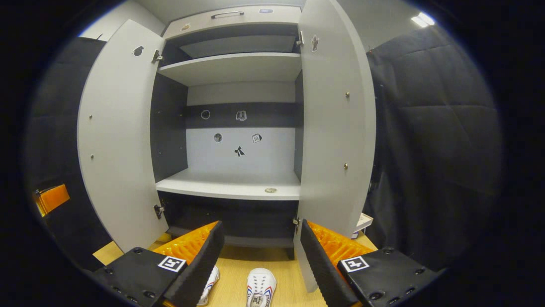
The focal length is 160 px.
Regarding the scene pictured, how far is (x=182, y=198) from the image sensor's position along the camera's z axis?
55.2cm

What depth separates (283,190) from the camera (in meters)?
0.43

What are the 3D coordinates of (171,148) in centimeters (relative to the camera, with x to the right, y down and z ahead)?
(-38.1, -2.3, 51.2)

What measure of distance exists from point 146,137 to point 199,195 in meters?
0.25

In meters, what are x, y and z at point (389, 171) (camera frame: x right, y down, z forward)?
(0.761, 0.126, 0.818)

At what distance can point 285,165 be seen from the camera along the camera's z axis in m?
0.67

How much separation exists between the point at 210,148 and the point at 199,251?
2.010 ft

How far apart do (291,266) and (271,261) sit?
72 mm

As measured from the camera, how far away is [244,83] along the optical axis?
0.60 m

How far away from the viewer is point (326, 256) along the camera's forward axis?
78 millimetres

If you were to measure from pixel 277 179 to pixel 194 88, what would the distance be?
1.867ft

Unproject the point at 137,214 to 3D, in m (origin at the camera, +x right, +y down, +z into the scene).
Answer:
(-0.362, 0.186, 0.278)

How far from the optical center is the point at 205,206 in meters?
0.61

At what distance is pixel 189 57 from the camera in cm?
51.2

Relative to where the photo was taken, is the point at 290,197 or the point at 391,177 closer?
the point at 290,197

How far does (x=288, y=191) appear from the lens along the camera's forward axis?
428 millimetres

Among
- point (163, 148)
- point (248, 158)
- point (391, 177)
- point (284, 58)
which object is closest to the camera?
point (284, 58)

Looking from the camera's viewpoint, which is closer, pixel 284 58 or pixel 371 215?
pixel 284 58

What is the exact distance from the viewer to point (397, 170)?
28.91 inches

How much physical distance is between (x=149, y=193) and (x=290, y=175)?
489mm

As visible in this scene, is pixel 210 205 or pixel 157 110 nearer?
pixel 157 110

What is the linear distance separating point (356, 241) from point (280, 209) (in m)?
0.42

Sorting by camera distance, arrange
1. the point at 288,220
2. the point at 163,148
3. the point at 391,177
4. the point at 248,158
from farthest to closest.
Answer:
the point at 391,177
the point at 248,158
the point at 288,220
the point at 163,148
